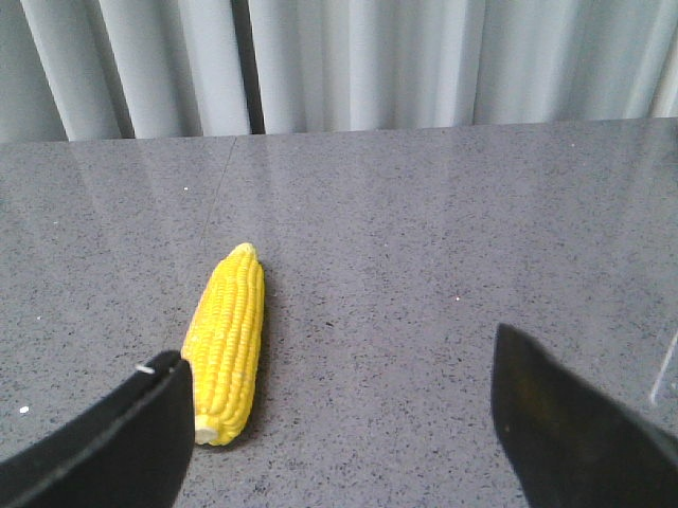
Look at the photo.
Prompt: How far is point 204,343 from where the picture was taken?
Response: around 33 cm

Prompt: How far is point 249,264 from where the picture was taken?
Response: around 41 cm

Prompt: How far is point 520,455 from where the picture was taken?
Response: around 10 cm

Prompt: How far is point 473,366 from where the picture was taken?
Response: around 37 cm

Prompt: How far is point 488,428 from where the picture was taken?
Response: around 33 cm

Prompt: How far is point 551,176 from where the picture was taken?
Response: around 58 cm

